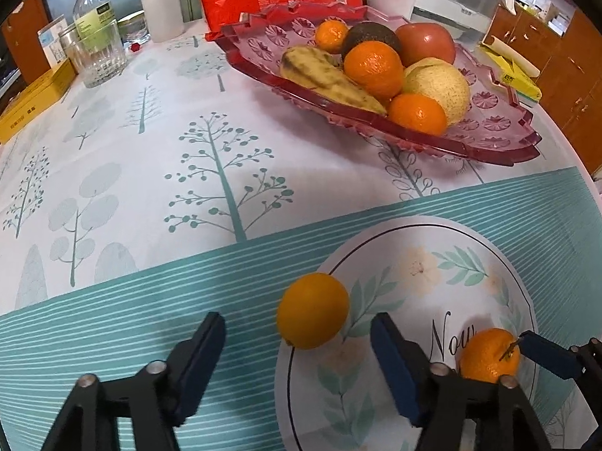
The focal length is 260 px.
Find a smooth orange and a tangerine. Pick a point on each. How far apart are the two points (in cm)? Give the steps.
Smooth orange: pixel (312, 311), depth ≈ 10.8 cm
Tangerine: pixel (490, 361), depth ≈ 9.7 cm
Offset across the image ≈ 10.0 cm
Depth offset = 10.8 − 9.7 = 1.1 cm
Straight-line distance = √(offset across the image² + depth offset²) = √(10.0² + 1.1²) = 10.1 cm
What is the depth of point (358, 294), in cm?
13.9
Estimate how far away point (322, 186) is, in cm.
16.6
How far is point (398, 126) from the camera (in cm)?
9.7
